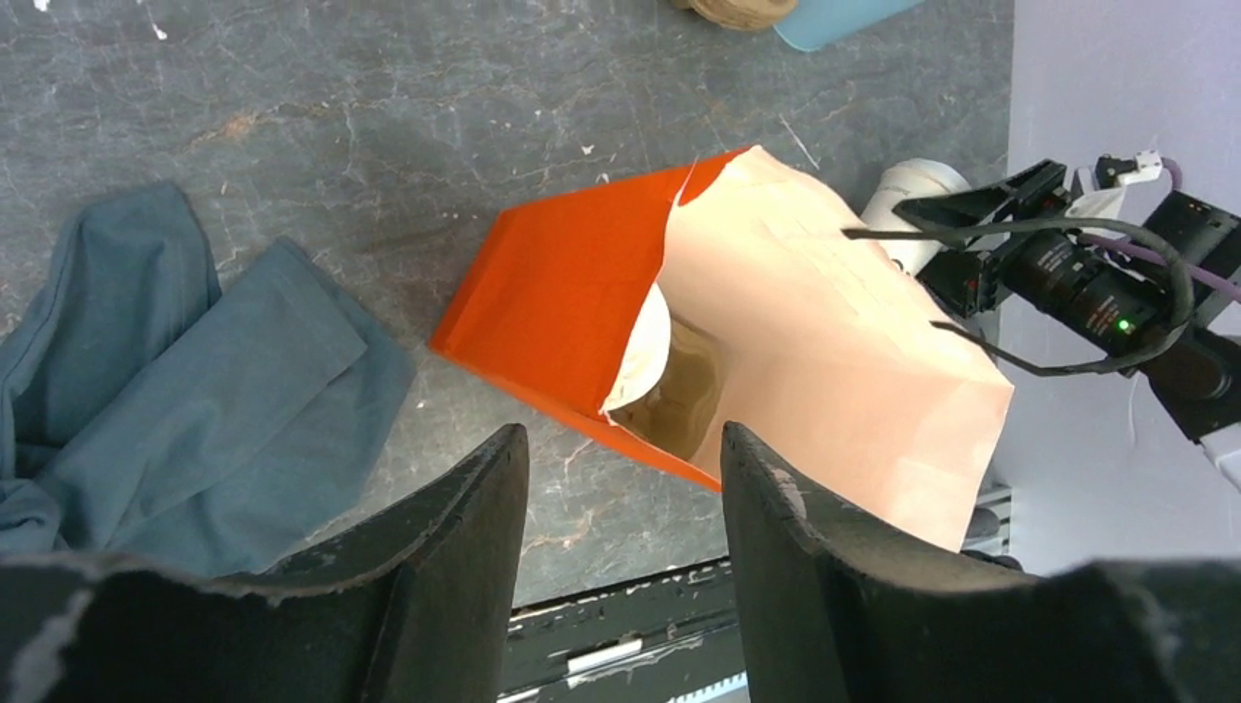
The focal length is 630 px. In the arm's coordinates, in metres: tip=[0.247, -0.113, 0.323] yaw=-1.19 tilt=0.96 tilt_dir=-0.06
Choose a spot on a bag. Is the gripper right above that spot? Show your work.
Bag: pixel (812, 358)
Going straight down, the gripper lands at: (382, 366)
Offset right in the image ≈ 0.244 m
Offset up in the image ≈ 0.002 m
Image right, in the arm's axes = (cos(yaw), sin(yaw)) = (cos(-1.19), sin(-1.19)) = (0.372, -0.928)
Image up, in the arm's axes = (-sin(yaw), cos(yaw)) = (0.928, 0.372)
Move = offset right · image right + offset up · image up = 0.244 · (0.372, -0.928) + 0.002 · (0.928, 0.372) = (0.093, -0.226) m
Goal = tip + move = (0.247, -0.113) + (0.093, -0.226) = (0.340, -0.339) m
Length of the move = √(0.093² + (-0.226)²) = 0.244 m
Lined up (within 0.02 m)? 0.244 ≥ 0.02, so no
